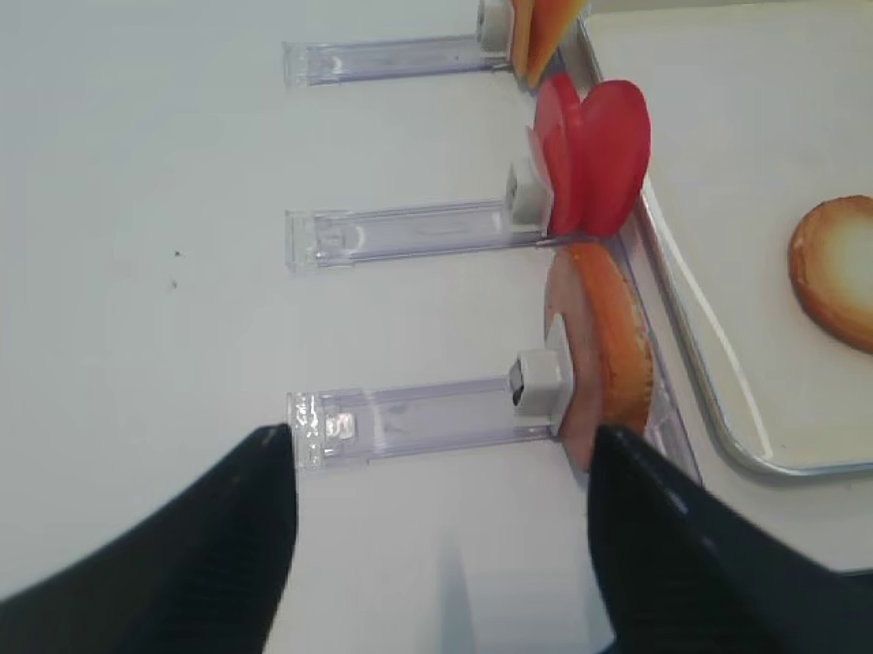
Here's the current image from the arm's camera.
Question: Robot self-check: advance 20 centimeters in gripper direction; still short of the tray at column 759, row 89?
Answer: Yes.

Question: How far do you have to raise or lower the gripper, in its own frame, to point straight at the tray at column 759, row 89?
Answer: 35 millimeters up.

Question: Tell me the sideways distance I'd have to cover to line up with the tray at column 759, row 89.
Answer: 216 millimeters to the right.

